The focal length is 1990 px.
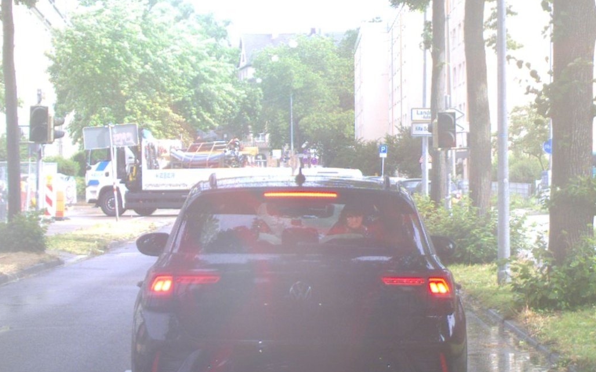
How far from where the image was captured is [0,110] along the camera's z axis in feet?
243

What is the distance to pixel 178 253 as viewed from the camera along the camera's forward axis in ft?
32.6

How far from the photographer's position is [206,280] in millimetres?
9898

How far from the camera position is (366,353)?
9804 millimetres

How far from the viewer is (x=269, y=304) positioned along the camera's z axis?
978 centimetres

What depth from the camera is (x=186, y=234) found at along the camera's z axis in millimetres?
9895

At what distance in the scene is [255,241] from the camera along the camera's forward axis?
982cm

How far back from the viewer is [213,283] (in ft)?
32.3

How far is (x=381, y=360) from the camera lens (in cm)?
982
